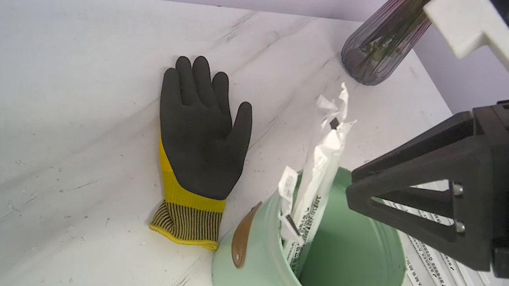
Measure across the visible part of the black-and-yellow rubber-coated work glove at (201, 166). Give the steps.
True size ≈ 22.3 cm
Opposite edges: (195, 245), (209, 68)
Size in pixels = √((209 - 195)² + (245 - 68)²) = 178 px
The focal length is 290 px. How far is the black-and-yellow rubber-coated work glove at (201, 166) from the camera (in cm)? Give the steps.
Depth = focal length × true size / size in pixels = 290 × 22.3 / 178 = 36.3 cm
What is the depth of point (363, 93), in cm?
55.1
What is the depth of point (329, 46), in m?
0.57
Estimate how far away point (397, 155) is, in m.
0.19
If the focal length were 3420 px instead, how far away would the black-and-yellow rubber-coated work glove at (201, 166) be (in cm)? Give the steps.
Depth = focal length × true size / size in pixels = 3420 × 22.3 / 178 = 428.5 cm
